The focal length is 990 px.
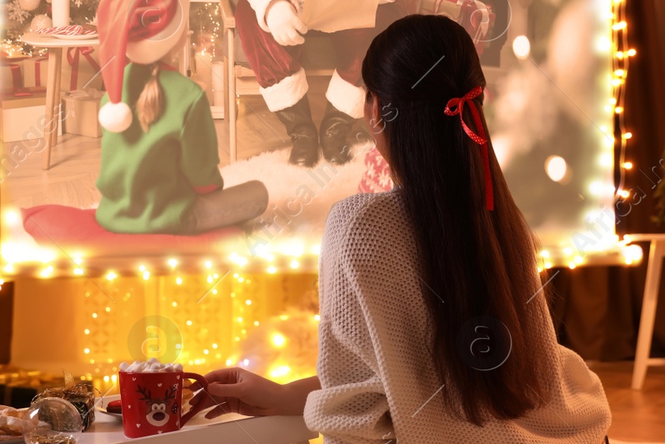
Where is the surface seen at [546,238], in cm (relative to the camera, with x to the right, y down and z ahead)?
(84, 6, 390)

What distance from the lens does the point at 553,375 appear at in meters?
1.53

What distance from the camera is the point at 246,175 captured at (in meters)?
3.63

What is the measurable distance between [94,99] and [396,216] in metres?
2.29

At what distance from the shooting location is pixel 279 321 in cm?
367

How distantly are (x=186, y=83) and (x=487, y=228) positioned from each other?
2304 mm

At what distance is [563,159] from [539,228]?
29 centimetres

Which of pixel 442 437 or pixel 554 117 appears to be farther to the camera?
pixel 554 117

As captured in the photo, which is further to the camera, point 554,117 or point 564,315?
point 564,315

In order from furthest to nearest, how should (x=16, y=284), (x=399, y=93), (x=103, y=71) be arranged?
(x=16, y=284) → (x=103, y=71) → (x=399, y=93)

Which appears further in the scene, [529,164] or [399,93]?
[529,164]

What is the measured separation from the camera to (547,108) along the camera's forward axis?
3.87 m

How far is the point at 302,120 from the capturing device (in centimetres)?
369

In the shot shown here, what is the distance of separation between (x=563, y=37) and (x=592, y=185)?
0.60 m

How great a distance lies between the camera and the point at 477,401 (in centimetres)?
143

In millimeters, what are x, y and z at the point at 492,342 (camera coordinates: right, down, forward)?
(228, 171, 1417)

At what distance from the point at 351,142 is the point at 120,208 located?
896 millimetres

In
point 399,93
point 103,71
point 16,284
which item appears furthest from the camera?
point 16,284

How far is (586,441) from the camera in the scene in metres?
1.59

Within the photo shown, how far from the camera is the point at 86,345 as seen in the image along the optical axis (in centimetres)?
401

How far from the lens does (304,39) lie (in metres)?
3.66

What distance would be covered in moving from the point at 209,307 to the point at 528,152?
1433 mm

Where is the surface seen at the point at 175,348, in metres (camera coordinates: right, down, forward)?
(-0.63, 0.51, 4.01)
